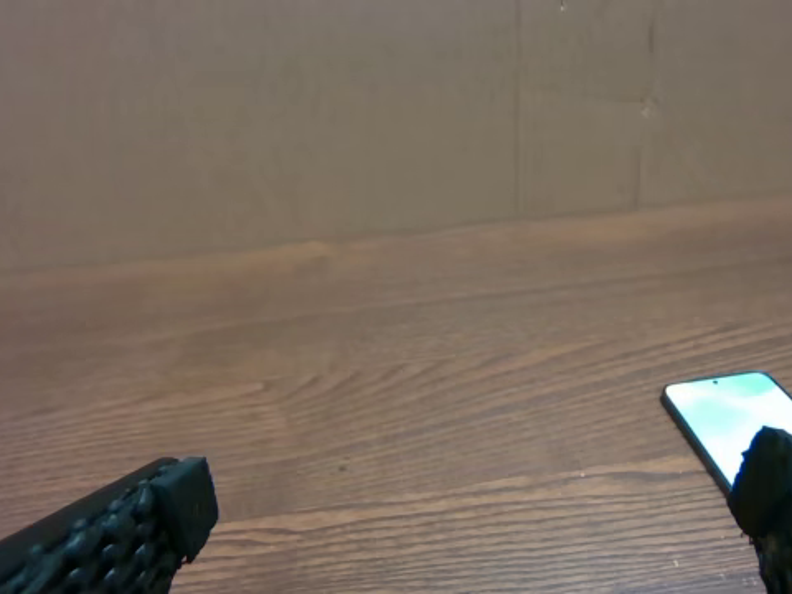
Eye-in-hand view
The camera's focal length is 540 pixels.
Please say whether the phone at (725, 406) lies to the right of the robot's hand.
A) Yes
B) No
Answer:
A
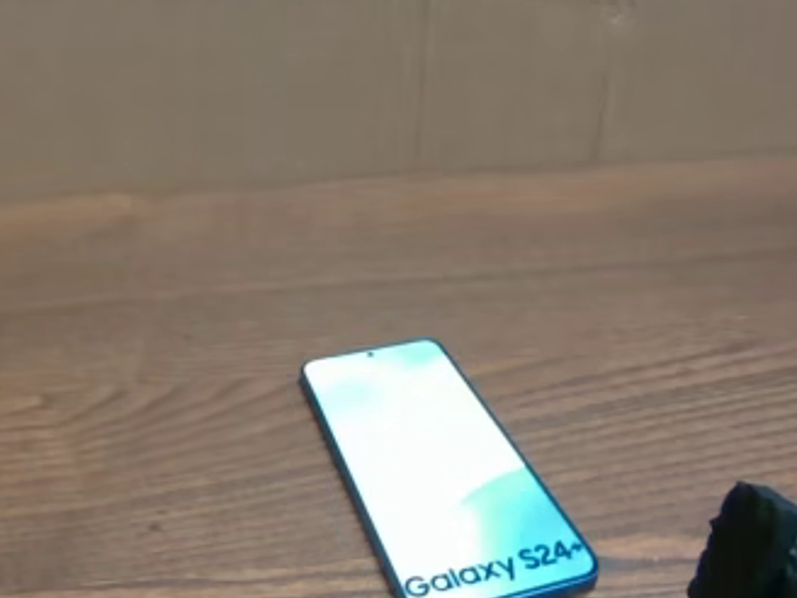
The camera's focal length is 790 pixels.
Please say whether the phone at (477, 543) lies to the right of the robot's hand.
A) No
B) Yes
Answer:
B
